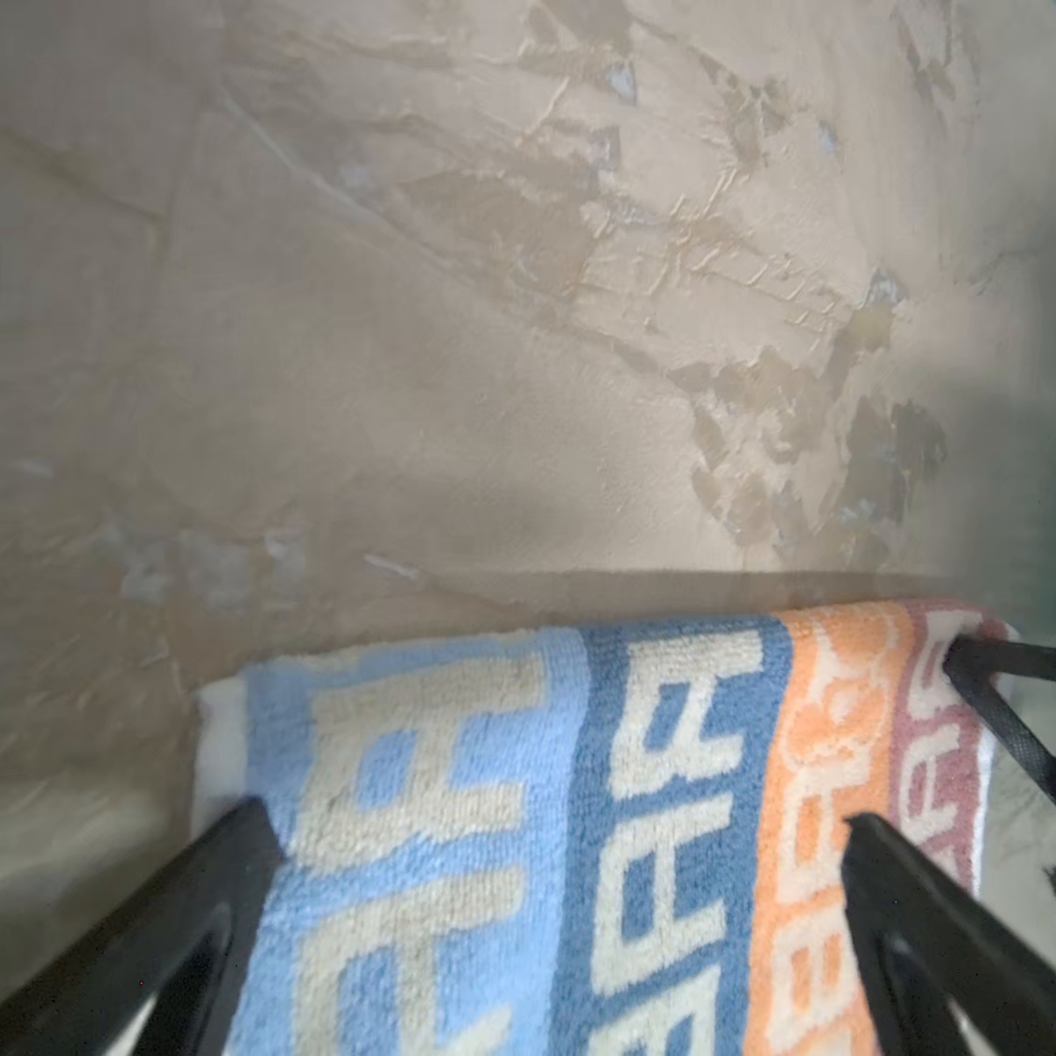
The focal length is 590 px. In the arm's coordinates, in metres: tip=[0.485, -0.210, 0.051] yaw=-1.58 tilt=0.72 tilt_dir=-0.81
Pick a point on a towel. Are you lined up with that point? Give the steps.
Towel: pixel (561, 808)
Where the gripper would land, going straight down: (484, 794)
Offset right in the picture ≈ 0.017 m
Offset up in the picture ≈ -0.006 m
Picture right, in the arm's axes = (cos(yaw), sin(yaw)) = (cos(-1.58), sin(-1.58)) = (-0.009, -1.000)
Picture up, in the arm's axes = (-sin(yaw), cos(yaw)) = (1.000, -0.009)
Move = offset right × picture right + offset up × picture up = 0.017 × (-0.009, -1.000) + (-0.006) × (1.000, -0.009) = (-0.006, -0.017) m
Goal = tip + move = (0.485, -0.210) + (-0.006, -0.017) = (0.479, -0.227) m
Length of the move = √((-0.006)² + (-0.017)²) = 0.018 m
Lined up (within 0.02 m)? 0.018 < 0.02, so yes
